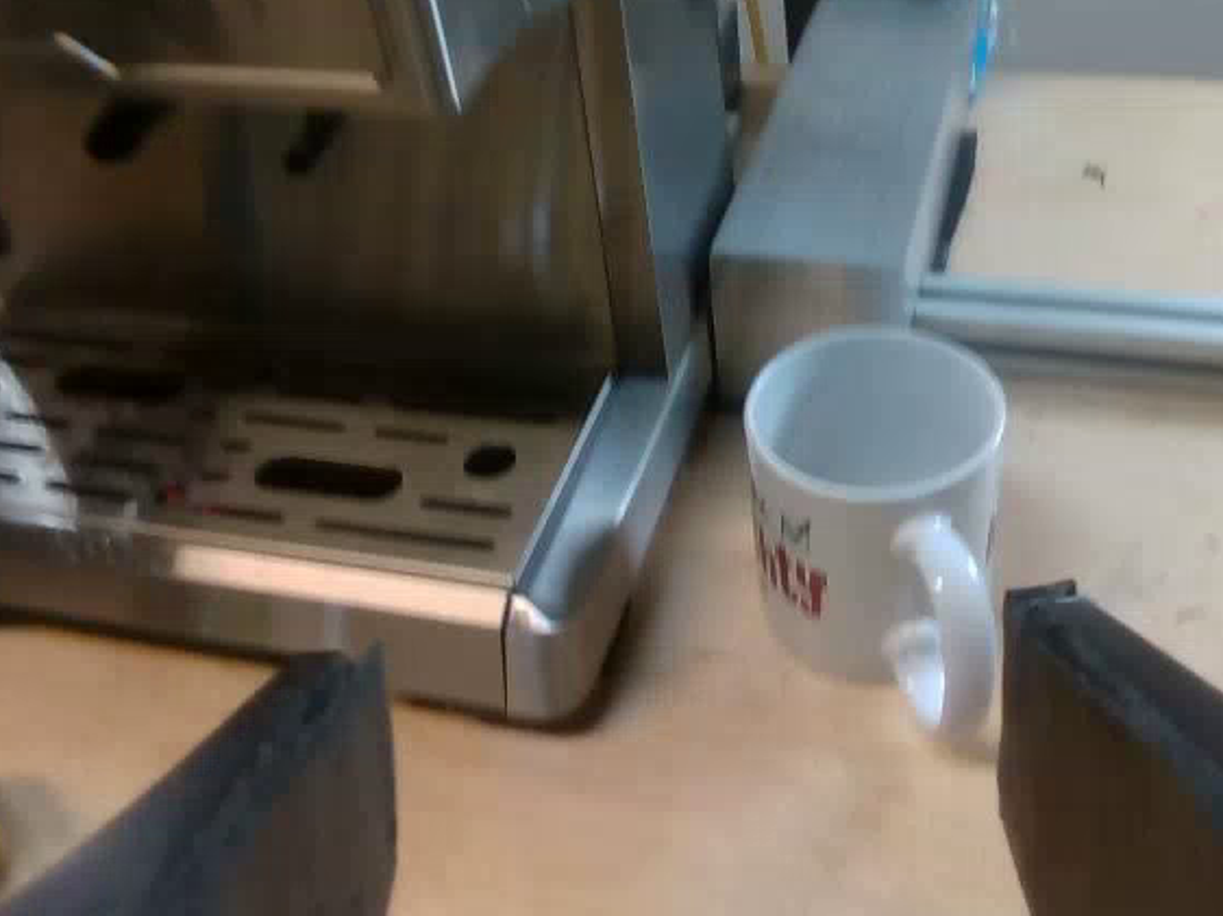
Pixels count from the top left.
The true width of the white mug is eight centimetres.
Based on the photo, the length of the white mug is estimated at twelve centimetres.
